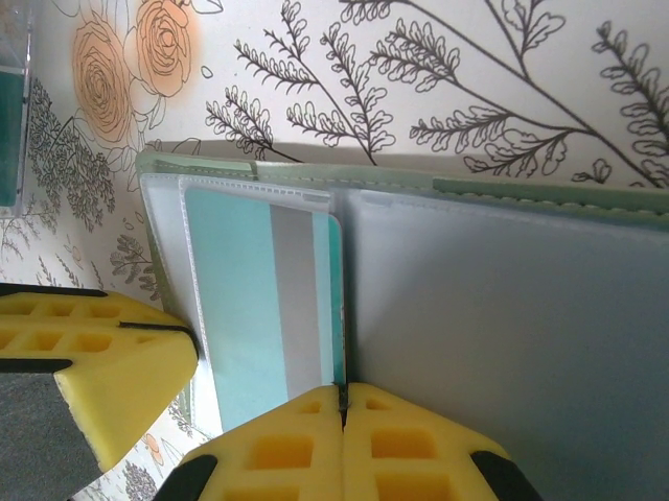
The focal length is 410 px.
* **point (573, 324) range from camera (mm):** 65
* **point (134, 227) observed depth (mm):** 151
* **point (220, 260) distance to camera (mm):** 117
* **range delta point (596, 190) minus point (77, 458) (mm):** -50
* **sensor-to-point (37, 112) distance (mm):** 177
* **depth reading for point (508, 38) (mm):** 62
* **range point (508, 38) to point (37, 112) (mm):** 197
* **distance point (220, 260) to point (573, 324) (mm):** 89
